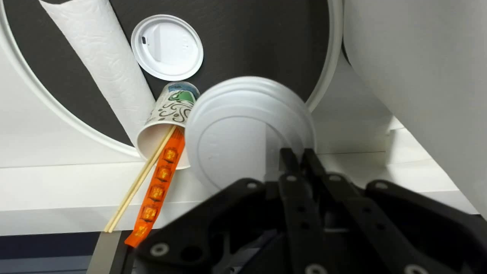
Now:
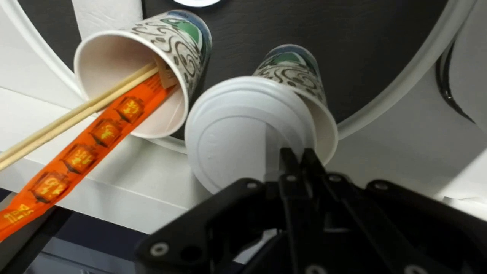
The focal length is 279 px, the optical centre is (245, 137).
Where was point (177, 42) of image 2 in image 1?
[184, 111]
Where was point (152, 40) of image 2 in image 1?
[173, 118]
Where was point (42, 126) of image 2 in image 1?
[104, 181]
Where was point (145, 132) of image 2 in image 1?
[183, 165]
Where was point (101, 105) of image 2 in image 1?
[155, 159]
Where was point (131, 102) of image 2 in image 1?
[169, 151]
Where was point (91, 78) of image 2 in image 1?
[144, 146]
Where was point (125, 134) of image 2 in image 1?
[173, 170]
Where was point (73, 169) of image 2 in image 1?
[156, 199]
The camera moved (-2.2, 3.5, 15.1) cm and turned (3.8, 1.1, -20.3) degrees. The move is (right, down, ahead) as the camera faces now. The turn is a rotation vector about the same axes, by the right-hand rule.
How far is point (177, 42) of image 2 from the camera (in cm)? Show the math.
Same point in image 1: (184, 111)
Lens distortion: small
With the camera's turn undone = (184, 111) rotated by (-3.8, -1.1, 20.3) degrees = (188, 109)
Shift in y = 109 − 42 = 67 px
Pixels from centre = 109 − 137 = -28 px
Depth = (focal length × move down − pixels from centre × move ahead) / shift = (279 × 3.5 − (-28) × 15.1) / 67 = (976.5 − (-422.8)) / 67 = 1399.3 / 67 = 20.9 cm
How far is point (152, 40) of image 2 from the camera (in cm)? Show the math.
Same point in image 1: (173, 118)
Lens distortion: small
With the camera's turn undone = (173, 118) rotated by (-3.8, -1.1, 20.3) degrees = (176, 111)
Shift in y = 111 − 40 = 71 px
Pixels from centre = 111 − 137 = -26 px
Depth = (focal length × move down − pixels from centre × move ahead) / shift = (279 × 3.5 − (-26) × 15.1) / 71 = (976.5 − (-392.6)) / 71 = 1369.1 / 71 = 19.3 cm
